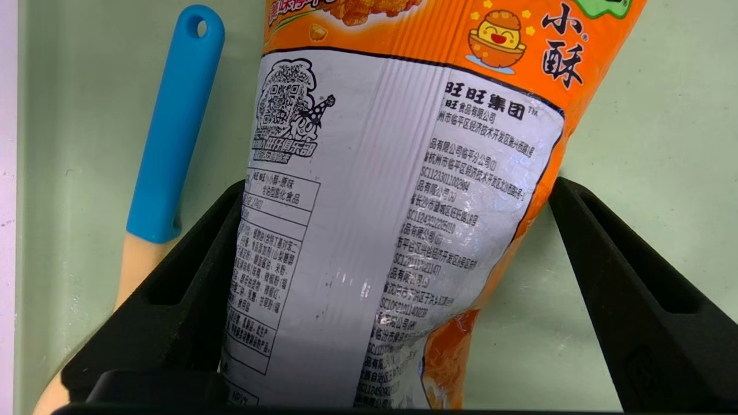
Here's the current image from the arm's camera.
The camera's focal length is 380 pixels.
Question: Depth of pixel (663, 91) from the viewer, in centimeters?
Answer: 11.3

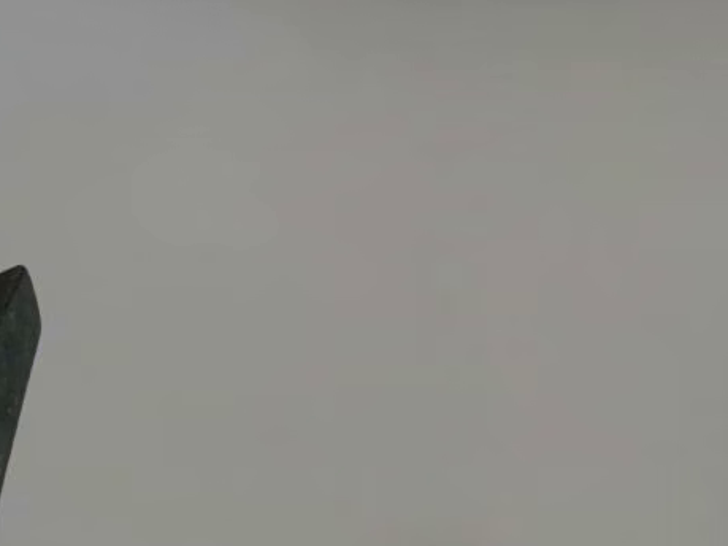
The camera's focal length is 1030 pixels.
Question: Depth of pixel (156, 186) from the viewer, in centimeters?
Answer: 31.9

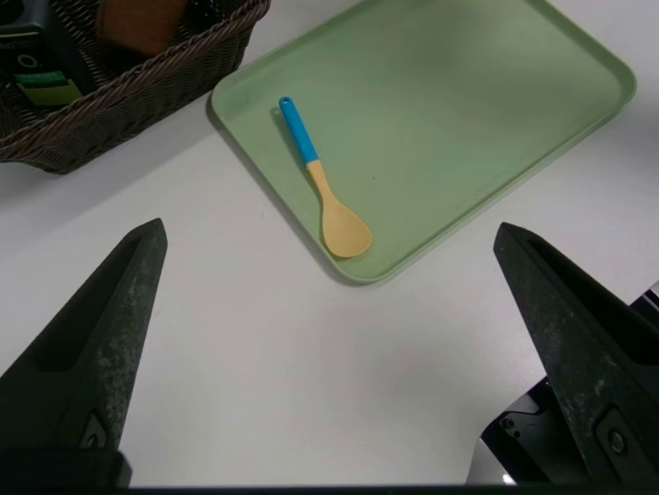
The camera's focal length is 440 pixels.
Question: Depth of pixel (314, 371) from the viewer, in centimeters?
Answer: 36.9

